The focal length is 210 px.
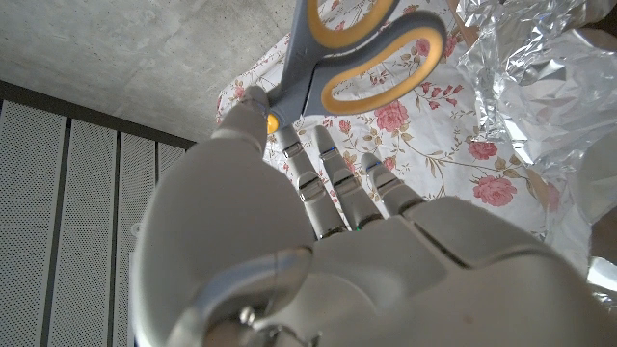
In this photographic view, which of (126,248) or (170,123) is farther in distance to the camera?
(170,123)

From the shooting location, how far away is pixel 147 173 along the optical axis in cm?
127.4

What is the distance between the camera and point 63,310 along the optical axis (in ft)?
2.83

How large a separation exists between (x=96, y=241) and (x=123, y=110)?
64.9cm

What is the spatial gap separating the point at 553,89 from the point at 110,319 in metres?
1.50

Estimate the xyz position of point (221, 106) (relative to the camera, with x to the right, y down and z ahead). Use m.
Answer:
(-0.396, -0.319, 1.030)

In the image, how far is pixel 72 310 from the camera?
0.88 meters

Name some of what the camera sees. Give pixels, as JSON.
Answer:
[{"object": "scissors", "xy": [349, 53]}]

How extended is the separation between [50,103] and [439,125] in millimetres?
1610

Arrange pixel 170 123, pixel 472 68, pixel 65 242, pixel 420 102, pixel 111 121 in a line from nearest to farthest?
1. pixel 472 68
2. pixel 420 102
3. pixel 65 242
4. pixel 111 121
5. pixel 170 123

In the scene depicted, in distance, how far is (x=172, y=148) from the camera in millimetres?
1452

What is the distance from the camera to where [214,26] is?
89.0 centimetres

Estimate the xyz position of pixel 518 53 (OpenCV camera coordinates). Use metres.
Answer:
(0.250, -0.134, 0.249)

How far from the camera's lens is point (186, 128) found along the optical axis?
1.47 m

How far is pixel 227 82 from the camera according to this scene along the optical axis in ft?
3.86

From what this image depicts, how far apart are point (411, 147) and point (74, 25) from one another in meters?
1.21

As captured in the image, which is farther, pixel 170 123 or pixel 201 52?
pixel 170 123

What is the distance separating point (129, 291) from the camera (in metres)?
1.04
